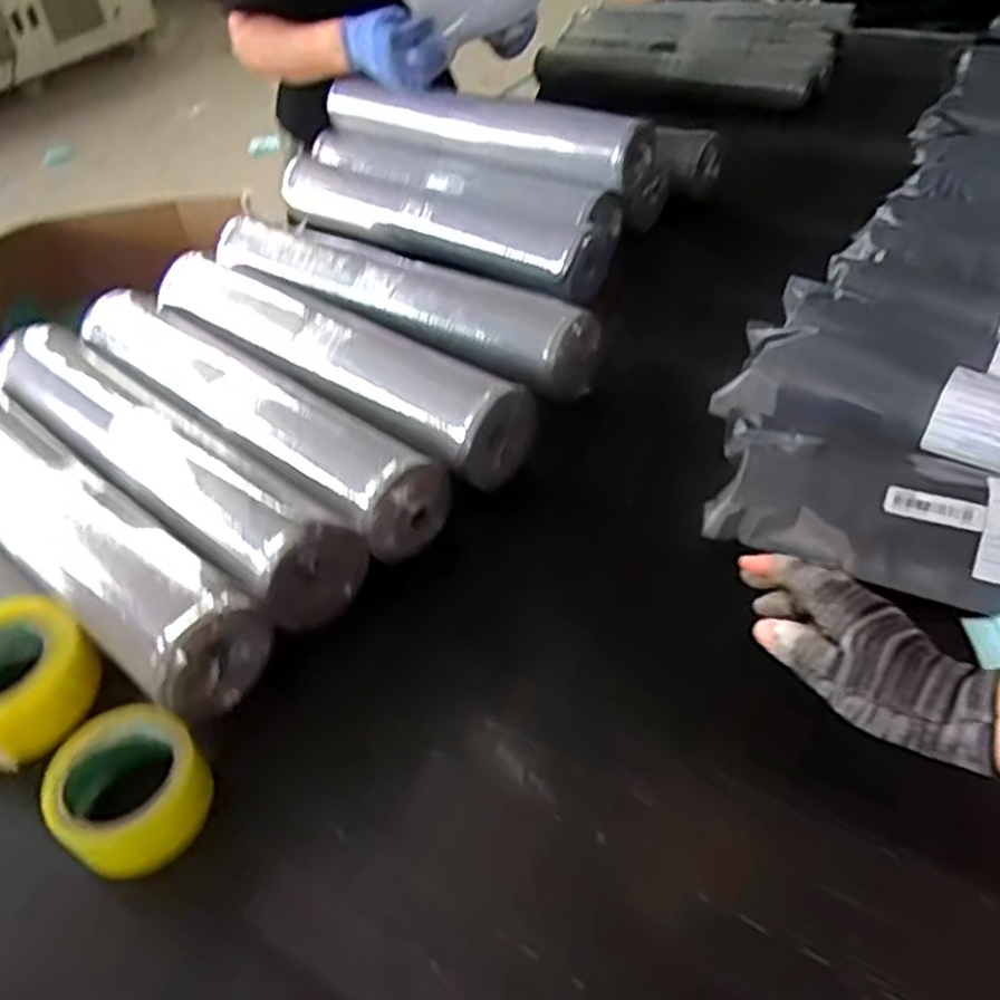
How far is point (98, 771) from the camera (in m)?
0.554
